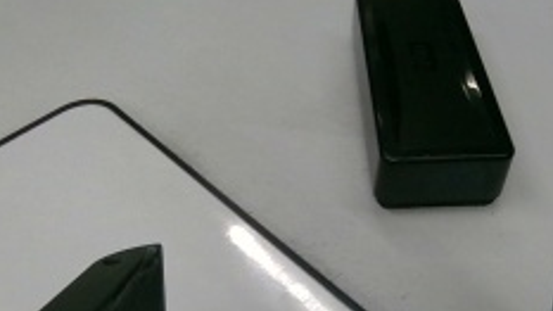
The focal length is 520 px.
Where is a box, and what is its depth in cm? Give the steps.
Position in the image: (426, 81)
Edges: (371, 100), (491, 88)
Apparent size = sqrt((491 - 371)^2 + (100 - 88)^2) = 121 px
Actual size: about 4.8 cm
Depth = focal length * actual size / apparent size = 520 * 4.8 / 121 = 20.6 cm
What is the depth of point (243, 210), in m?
0.203
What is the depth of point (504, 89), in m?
0.245
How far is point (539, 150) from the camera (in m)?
0.220
